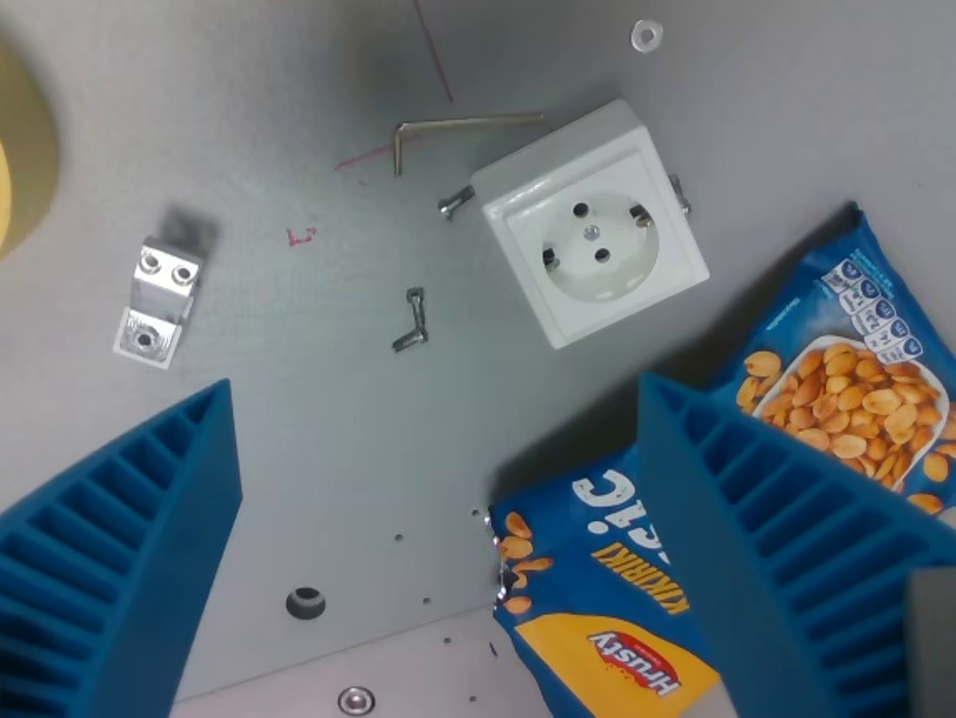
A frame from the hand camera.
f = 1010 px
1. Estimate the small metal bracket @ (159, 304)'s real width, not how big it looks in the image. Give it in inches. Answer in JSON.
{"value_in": 0.9}
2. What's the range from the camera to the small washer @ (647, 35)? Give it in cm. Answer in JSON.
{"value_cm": 37.2}
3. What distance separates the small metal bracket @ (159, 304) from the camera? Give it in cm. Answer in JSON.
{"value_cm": 38.2}
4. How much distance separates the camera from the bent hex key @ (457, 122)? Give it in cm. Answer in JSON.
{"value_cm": 38.2}
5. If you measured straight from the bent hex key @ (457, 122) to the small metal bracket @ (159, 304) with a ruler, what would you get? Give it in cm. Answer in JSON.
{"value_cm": 13.2}
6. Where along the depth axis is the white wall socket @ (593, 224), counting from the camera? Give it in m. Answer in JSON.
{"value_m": 0.366}
